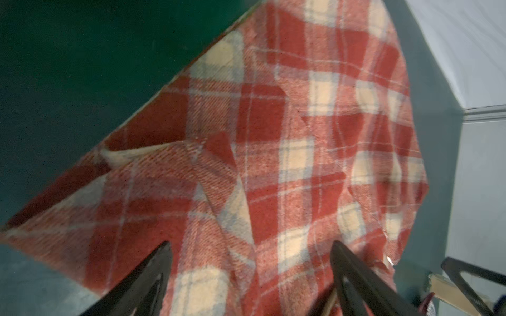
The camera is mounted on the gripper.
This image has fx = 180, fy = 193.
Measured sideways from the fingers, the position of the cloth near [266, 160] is 1.7 cm to the right.
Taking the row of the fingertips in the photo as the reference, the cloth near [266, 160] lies above it.
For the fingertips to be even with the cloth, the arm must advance 8.8 cm.
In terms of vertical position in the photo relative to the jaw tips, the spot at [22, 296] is further down.
